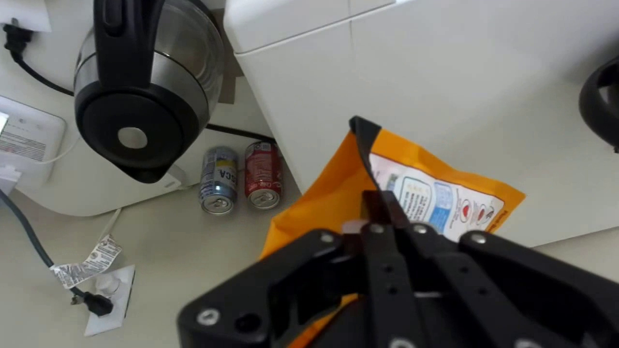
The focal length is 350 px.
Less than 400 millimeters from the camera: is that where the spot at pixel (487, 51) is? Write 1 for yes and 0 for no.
1

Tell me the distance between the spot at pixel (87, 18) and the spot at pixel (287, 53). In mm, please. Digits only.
418

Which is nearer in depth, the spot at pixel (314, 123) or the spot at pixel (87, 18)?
spot at pixel (314, 123)

